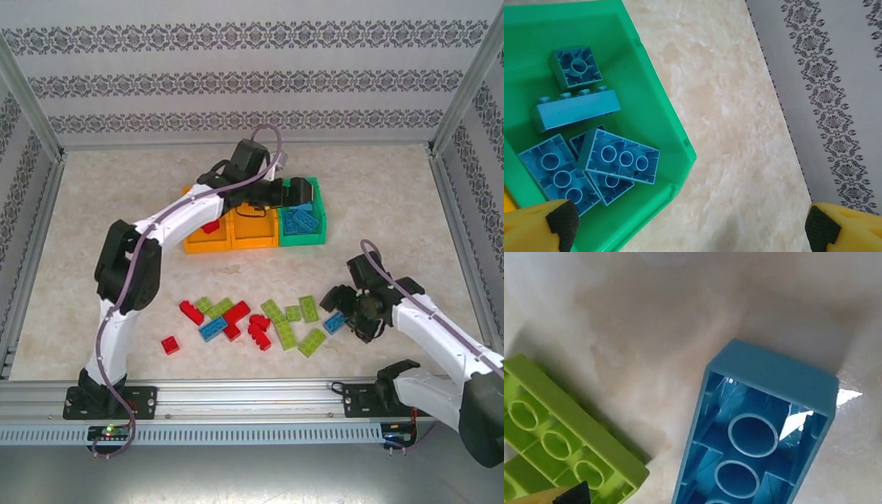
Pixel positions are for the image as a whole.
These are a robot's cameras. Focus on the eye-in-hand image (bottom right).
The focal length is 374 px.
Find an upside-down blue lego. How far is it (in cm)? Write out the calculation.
Location: (755, 459)
Endpoints: (691, 428), (804, 480)
Apparent size = √((804 - 691)² + (480 - 428)²) = 124 px
Actual size ≈ 3.2 cm
Distance from the camera = focal length × actual size / apparent size = 374 × 3.2 / 124 = 9.7 cm
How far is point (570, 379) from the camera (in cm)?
13.6
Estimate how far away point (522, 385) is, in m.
0.126
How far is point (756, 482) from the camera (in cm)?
10.5
